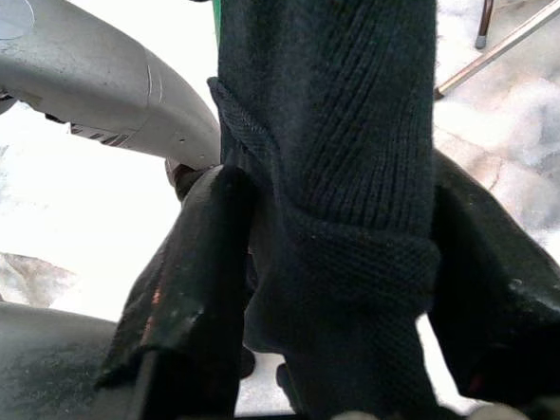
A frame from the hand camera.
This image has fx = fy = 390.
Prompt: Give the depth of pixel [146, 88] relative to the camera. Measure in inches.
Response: 12.2 in

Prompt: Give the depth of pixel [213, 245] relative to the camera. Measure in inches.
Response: 2.5 in

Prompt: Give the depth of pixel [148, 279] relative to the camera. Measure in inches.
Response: 2.5 in

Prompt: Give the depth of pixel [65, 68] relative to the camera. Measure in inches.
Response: 10.1 in

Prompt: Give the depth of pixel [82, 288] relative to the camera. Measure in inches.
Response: 34.7 in

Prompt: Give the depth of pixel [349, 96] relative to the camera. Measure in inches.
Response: 2.2 in

